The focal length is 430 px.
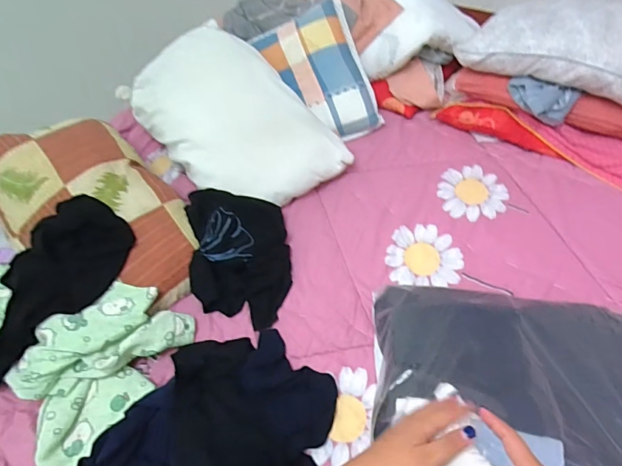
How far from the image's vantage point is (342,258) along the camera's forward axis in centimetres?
95.8

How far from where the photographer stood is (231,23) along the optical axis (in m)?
1.268

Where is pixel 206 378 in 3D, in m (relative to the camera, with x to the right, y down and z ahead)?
(-0.175, 0.248, 0.735)

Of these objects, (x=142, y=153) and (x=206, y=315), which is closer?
(x=206, y=315)

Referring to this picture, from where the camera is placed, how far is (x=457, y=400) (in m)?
0.464

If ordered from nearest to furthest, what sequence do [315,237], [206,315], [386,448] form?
[386,448] → [206,315] → [315,237]

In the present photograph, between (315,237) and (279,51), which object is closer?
(315,237)

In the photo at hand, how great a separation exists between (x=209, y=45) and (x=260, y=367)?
2.603ft

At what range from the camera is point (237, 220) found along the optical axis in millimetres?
948

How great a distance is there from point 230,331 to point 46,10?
1003 mm

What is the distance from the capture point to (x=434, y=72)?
1.201 metres

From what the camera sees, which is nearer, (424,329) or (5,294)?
(424,329)

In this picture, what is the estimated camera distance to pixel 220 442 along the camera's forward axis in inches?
26.29

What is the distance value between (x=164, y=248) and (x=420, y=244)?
21.67 inches

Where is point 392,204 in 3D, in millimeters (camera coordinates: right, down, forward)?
(199, -68, 1028)

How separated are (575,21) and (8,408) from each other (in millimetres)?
1409

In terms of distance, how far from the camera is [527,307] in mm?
741

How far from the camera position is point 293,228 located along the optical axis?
1020 mm

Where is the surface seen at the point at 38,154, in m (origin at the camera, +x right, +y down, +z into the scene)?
(-0.577, -0.166, 0.976)

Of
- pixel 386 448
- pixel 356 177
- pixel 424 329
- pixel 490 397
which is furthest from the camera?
pixel 356 177

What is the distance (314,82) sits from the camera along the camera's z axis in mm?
1163

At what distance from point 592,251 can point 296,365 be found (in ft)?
2.215

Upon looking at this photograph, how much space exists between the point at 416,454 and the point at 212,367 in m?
0.477
